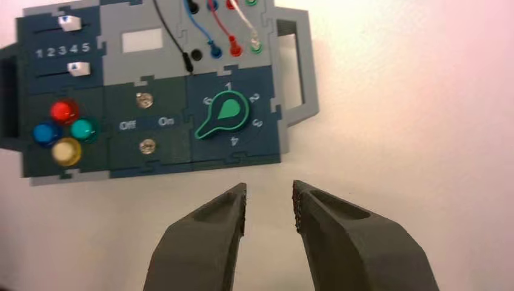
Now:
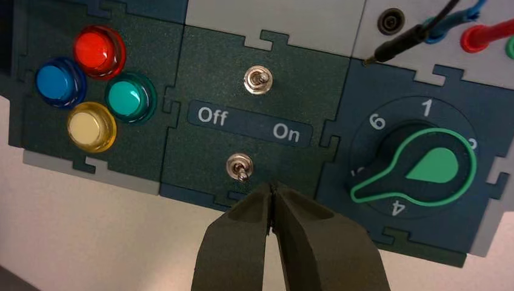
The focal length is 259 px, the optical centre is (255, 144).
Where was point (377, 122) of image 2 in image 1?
[208, 101]
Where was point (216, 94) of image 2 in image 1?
[126, 114]
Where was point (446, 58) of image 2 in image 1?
[227, 62]
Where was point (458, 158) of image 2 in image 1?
[238, 101]
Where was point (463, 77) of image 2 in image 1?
[239, 67]
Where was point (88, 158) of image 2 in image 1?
[67, 170]
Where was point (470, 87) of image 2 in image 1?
[244, 71]
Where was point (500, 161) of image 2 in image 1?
[273, 100]
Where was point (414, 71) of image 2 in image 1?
[215, 72]
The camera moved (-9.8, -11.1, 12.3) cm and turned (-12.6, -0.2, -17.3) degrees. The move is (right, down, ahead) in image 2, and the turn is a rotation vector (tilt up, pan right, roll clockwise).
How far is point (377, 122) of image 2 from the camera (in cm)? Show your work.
Match in image 1: (208, 101)
Lens distortion: small
Without the rotation = (208, 101) rotated by (12.6, 0.2, 17.3) degrees = (231, 27)
Disparity in x = 231 − 377 = -146 px
Pixels from centre = 231 − 255 = -24 px
Depth = (focal length × move right − pixels from centre × move ahead) / disparity = (259 × (-9.8) − (-24) × 12.3) / (-146) = (-2538.2 − (-295.2)) / (-146) = -2243 / (-146) = 15.4 cm
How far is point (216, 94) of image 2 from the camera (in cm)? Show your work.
Match in image 1: (126, 114)
Lens distortion: small
Without the rotation = (126, 114) rotated by (12.6, 0.2, 17.3) degrees = (143, 14)
Disparity in y = 14 − 94 = -80 px
Pixels from centre = 14 − 144 = -130 px
Depth = (focal length × move down − pixels from centre × move ahead) / disparity = (259 × (-11.1) − (-130) × 12.3) / (-80) = (-2874.9 − (-1599)) / (-80) = -1275.9 / (-80) = 15.9 cm
